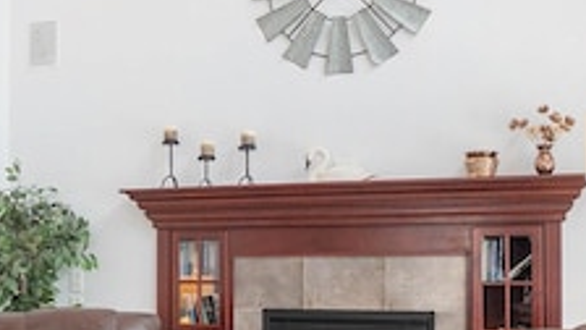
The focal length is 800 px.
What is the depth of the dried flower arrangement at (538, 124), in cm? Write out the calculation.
Endpoints: (508, 128), (576, 122)
Actual size: about 33.4 cm
Size in pixels = sqrt((576 - 508)^2 + (128 - 122)^2) = 68 px
Distance from the camera = focal length * actual size / size in pixels = 800 * 33.4 / 68 = 392.9 cm
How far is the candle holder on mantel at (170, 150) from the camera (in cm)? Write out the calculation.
Endpoints: (170, 126), (170, 187)
Actual size: about 34.7 cm
Size in pixels = 187 - 126 = 61 px
Distance from the camera = focal length * actual size / size in pixels = 800 * 34.7 / 61 = 455.1 cm
